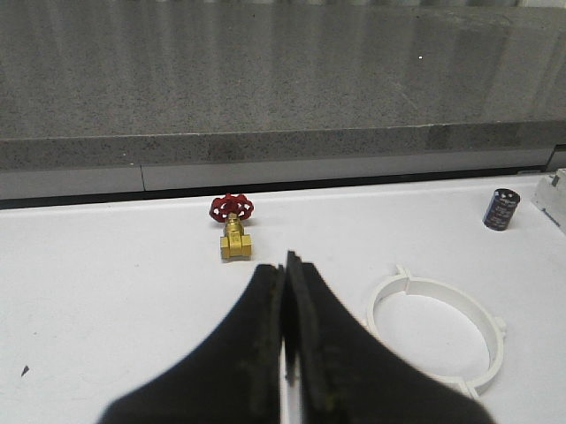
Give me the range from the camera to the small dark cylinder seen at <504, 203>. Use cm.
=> about 51.3 centimetres
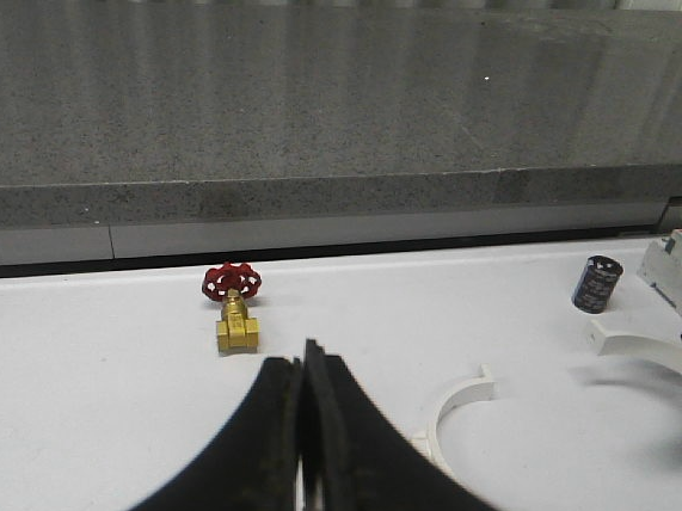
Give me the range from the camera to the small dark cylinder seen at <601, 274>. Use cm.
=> about 51.0 centimetres
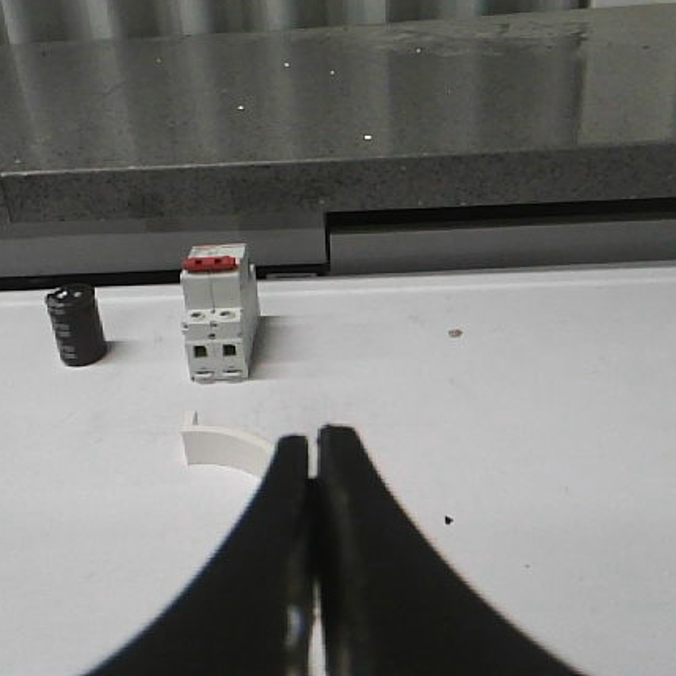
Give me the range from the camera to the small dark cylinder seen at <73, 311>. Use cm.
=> about 48.0 centimetres
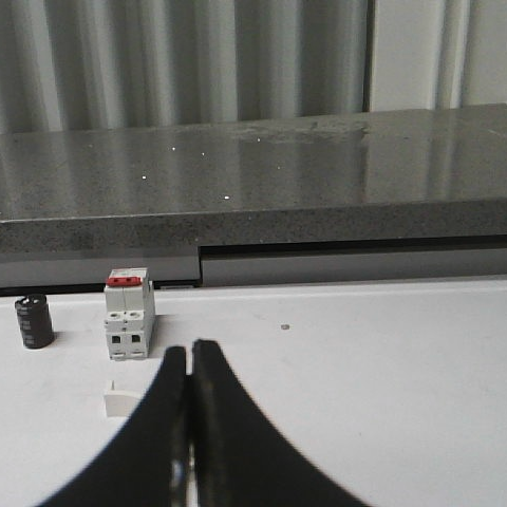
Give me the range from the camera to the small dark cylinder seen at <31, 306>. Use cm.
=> about 48.4 centimetres
